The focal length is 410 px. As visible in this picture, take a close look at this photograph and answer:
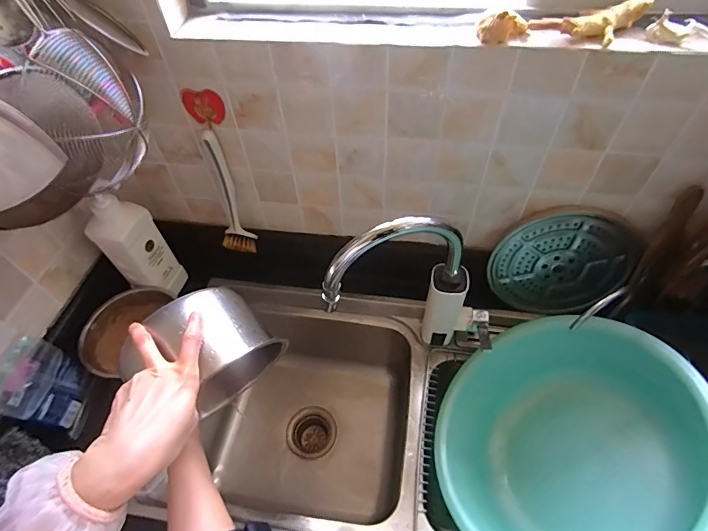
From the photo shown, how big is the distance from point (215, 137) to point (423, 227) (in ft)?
1.15

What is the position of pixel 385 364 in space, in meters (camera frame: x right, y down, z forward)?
(0.073, 0.229, 0.938)

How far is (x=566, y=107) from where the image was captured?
0.51 meters

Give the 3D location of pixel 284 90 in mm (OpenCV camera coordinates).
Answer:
(-94, -237, 551)

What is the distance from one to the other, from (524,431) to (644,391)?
0.21m

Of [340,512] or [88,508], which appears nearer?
[88,508]

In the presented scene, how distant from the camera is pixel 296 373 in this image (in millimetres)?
982

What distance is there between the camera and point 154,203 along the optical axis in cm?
76.3

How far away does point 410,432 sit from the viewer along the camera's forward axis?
688mm

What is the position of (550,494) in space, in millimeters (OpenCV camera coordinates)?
(323, 378, 668)

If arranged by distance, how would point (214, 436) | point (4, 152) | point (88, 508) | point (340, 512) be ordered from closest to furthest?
point (88, 508) → point (4, 152) → point (340, 512) → point (214, 436)

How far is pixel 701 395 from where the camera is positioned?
512 millimetres

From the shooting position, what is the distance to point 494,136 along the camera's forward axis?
1.836 feet

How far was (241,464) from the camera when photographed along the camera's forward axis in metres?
0.83

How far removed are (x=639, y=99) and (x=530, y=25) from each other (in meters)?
0.17

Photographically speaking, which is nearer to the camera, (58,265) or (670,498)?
(670,498)

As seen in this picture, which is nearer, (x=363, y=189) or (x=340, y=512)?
(x=363, y=189)

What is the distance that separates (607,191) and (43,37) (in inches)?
27.95

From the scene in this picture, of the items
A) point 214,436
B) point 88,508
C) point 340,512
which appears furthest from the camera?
point 214,436

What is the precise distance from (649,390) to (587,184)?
0.32m

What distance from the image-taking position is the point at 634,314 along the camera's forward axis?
0.74m

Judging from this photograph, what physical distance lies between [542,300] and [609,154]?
292mm

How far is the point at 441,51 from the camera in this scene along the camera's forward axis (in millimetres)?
484
